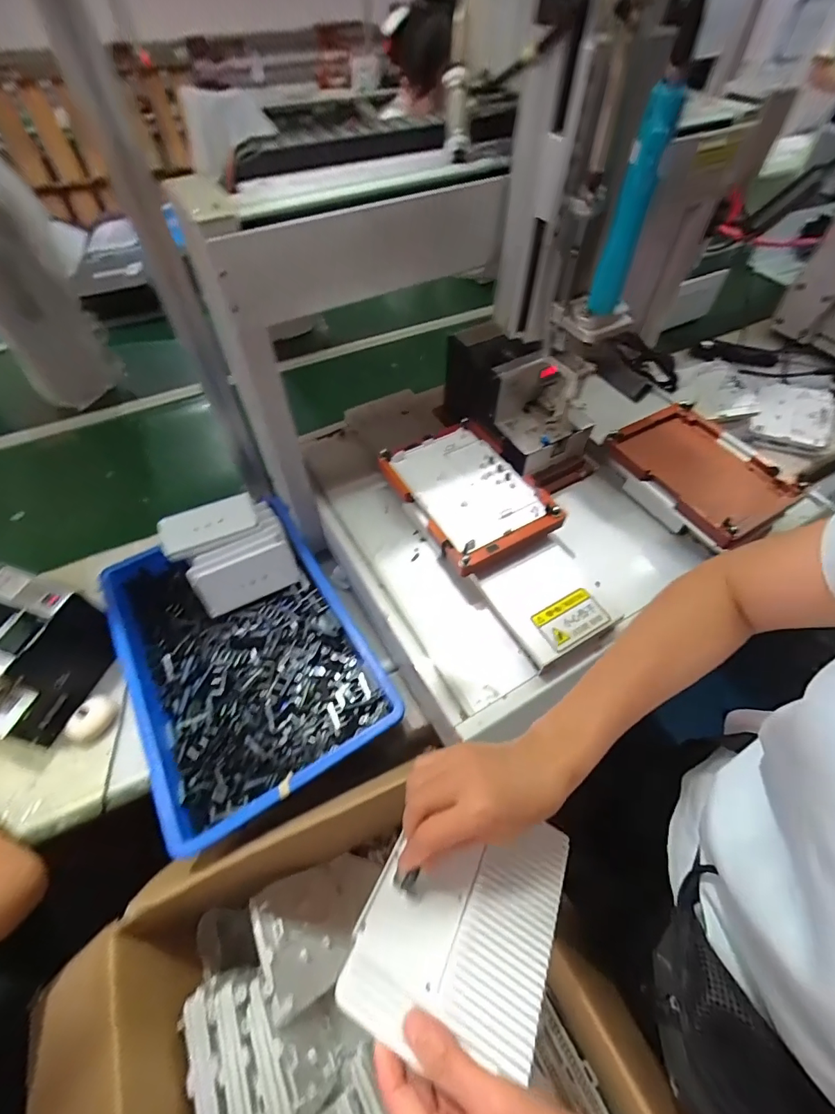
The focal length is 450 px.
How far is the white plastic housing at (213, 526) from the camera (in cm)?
69.5
